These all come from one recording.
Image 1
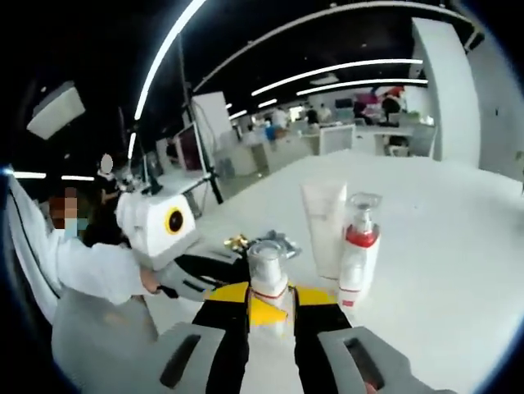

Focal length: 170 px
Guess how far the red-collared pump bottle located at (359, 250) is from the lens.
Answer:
Around 6.9 in.
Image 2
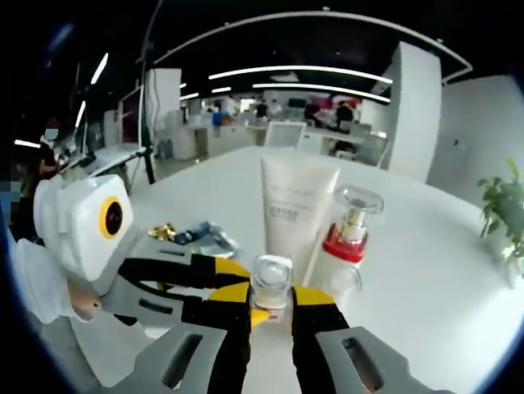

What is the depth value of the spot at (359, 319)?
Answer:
Its depth is about 6.9 in.
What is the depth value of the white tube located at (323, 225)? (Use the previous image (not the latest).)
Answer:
Roughly 8.2 in from the viewpoint.
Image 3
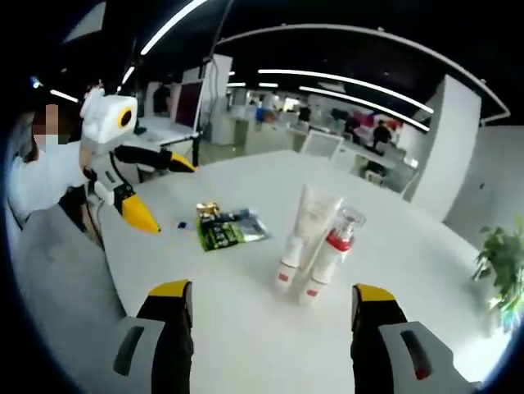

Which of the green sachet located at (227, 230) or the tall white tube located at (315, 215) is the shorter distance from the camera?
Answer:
The tall white tube is closer.
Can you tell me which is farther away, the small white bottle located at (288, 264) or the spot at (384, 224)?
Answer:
I think the spot at (384, 224).
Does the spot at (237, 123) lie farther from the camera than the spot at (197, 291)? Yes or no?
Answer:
Yes
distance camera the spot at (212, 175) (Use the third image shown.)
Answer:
25.0 in, roughly.
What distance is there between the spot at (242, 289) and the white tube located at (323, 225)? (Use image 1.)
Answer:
About 5.6 in.
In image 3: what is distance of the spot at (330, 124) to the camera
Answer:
Somewhere near 147.0 in.
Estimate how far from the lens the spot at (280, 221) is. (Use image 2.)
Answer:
That's 5.6 in.
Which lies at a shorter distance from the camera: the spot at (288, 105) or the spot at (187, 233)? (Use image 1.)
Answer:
The spot at (187, 233), it seems.
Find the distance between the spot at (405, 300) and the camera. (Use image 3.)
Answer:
10.5 in from the camera.
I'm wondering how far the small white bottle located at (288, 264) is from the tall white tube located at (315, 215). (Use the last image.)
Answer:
Estimated: 3.1 in.
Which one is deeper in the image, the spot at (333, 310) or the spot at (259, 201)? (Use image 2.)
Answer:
The spot at (259, 201), it's more distant.
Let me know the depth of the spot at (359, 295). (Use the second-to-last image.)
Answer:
It's about 8.2 in away.
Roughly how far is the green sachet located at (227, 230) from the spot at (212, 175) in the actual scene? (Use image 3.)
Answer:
It's about 12.9 in.
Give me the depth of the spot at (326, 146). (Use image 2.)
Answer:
Depth: 87.7 in.
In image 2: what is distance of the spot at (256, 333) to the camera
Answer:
Roughly 6.5 in.
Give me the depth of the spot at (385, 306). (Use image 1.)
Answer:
Maybe 7.5 in.
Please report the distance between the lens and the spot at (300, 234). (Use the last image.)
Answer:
Close to 10.2 in.
